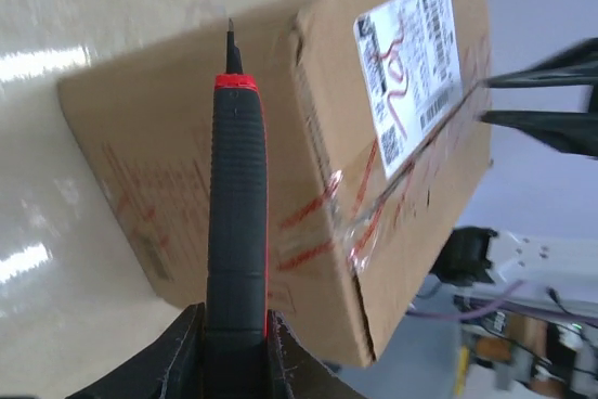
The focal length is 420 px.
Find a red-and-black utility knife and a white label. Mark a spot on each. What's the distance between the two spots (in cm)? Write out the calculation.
Red-and-black utility knife: pixel (237, 229), depth ~ 11.8 cm
White label: pixel (406, 36), depth ~ 21.7 cm
Offset across the image ~ 13.3 cm
Depth offset = 21.7 - 11.8 = 9.9 cm
Straight-line distance = sqrt(offset across the image**2 + depth offset**2) = sqrt(13.3**2 + 9.9**2) = 16.6 cm
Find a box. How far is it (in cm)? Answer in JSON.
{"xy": [367, 198], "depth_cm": 20.3}
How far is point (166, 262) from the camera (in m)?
0.303
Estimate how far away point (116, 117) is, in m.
0.235
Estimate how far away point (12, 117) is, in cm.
25.2
